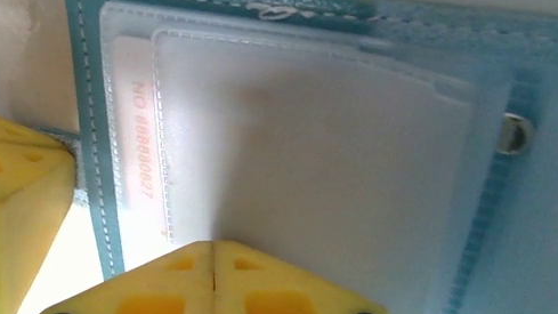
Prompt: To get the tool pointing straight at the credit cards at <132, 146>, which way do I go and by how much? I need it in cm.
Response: 1.8 centimetres to the left, 1.9 centimetres up

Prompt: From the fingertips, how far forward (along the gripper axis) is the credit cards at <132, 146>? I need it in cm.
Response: approximately 1.5 centimetres

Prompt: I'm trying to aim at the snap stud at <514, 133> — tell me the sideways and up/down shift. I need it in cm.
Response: 4.2 centimetres to the right, 4.0 centimetres up

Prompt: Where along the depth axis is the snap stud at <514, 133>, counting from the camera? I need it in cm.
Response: approximately 6.3 centimetres

